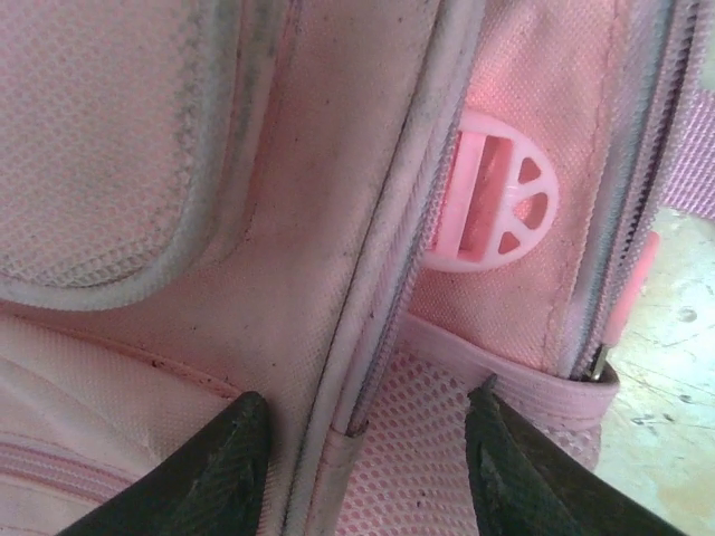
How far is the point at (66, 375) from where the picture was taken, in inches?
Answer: 3.6 in
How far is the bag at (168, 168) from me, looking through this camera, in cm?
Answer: 6.7 cm
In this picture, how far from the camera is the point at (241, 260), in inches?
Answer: 3.4 in
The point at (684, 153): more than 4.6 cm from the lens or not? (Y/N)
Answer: Y
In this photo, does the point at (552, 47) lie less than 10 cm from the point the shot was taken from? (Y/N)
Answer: Y
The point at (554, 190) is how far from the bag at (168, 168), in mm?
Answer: 67 mm
